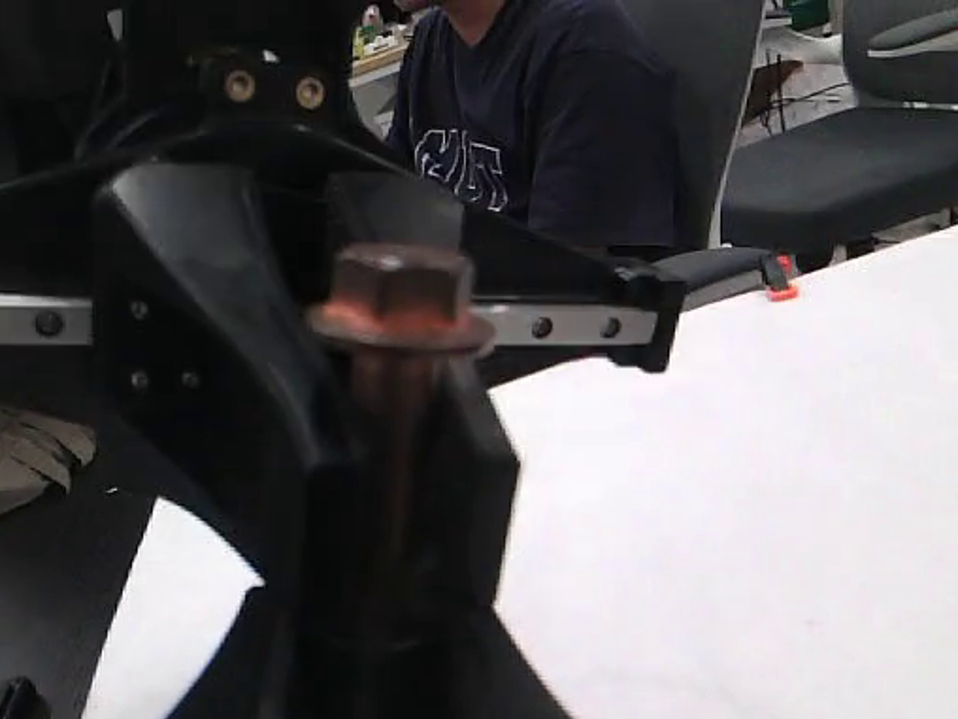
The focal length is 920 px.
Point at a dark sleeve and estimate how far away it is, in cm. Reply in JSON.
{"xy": [604, 189], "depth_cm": 87.8}
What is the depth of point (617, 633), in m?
0.399
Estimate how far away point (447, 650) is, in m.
0.106
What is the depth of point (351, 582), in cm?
10.0
